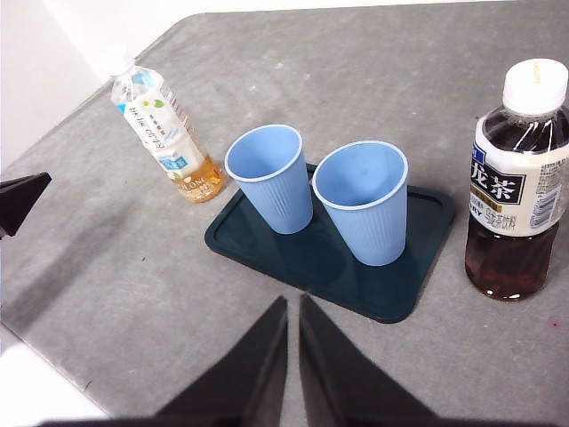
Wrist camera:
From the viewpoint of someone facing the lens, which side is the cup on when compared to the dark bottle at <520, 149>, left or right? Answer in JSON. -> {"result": "right"}
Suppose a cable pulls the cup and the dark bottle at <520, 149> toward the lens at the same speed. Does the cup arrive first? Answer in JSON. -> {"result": "no"}
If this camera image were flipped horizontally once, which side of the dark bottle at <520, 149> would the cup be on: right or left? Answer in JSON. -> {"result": "right"}
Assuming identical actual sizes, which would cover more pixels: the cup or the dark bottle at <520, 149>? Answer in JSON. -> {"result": "the dark bottle"}
